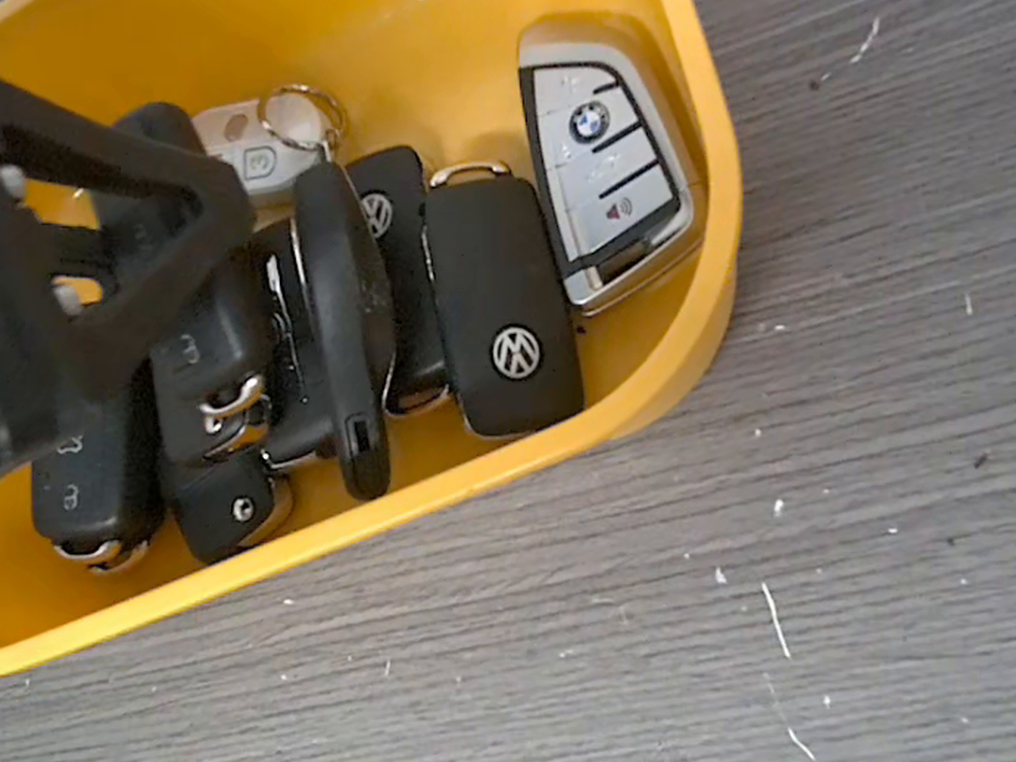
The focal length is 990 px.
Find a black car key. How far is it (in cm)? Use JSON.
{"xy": [489, 252], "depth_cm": 25.2}
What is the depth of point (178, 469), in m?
0.279
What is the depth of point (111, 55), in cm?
28.1
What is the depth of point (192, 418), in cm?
26.0
